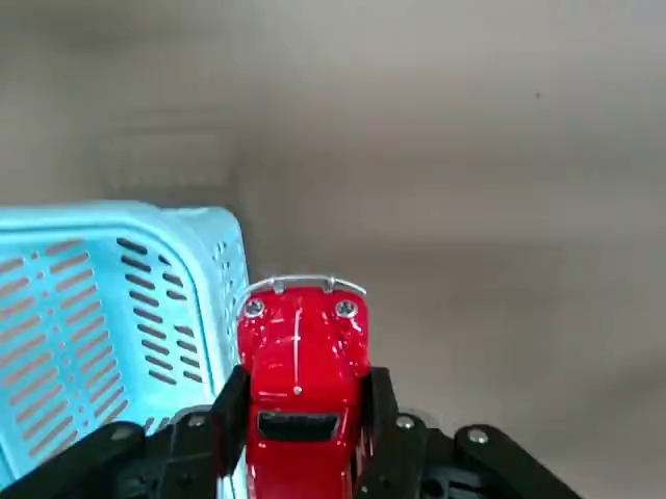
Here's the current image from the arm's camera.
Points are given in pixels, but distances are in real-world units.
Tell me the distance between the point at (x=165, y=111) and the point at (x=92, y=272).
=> around 19.7 cm
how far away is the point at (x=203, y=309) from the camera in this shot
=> around 27.1 cm
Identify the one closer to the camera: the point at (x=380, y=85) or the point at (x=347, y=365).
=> the point at (x=347, y=365)
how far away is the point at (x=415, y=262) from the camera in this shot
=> around 43.7 cm
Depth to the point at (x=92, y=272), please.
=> around 44.6 cm
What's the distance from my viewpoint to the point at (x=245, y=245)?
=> around 44.7 cm
